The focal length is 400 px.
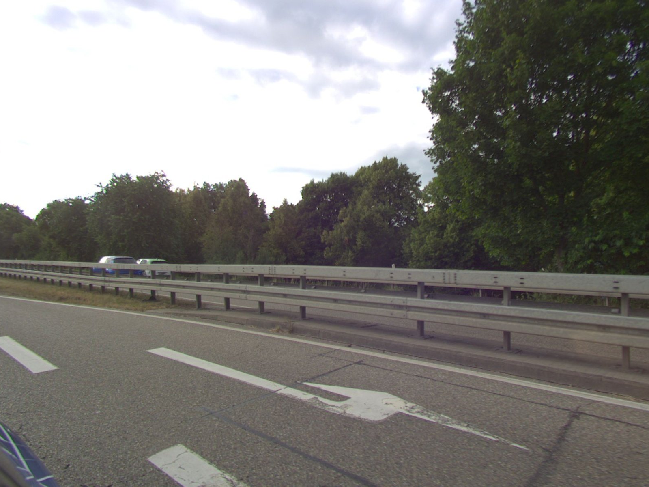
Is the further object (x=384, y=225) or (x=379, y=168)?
(x=379, y=168)

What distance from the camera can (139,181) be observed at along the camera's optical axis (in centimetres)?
4029

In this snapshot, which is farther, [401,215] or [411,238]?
[401,215]

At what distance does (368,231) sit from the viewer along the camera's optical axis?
35.9m

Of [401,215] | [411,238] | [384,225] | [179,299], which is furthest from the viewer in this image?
[401,215]

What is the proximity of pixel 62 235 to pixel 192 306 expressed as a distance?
171 feet

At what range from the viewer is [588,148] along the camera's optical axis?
15.0 m

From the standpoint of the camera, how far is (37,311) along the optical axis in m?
10.9

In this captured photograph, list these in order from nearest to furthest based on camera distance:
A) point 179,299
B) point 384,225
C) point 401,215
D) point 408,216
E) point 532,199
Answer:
1. point 179,299
2. point 532,199
3. point 384,225
4. point 408,216
5. point 401,215

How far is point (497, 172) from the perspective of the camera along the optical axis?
14.2m

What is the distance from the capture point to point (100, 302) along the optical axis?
12.2 metres

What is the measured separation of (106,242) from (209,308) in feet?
120

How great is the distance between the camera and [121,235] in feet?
128

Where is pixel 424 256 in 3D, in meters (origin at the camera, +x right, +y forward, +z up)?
(7.19, 28.74, -0.88)

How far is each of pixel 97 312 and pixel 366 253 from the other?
27261mm

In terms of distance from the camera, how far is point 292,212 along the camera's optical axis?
48967 mm

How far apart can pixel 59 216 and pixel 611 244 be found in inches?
2228

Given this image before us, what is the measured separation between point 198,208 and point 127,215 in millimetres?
17772

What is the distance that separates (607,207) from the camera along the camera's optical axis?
20181 mm

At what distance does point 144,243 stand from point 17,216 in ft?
196

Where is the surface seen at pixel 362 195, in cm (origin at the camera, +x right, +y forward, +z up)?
(345, 3678, 430)

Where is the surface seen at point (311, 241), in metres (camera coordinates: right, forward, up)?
(-1.41, 44.89, 0.21)

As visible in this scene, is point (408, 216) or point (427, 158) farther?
point (408, 216)
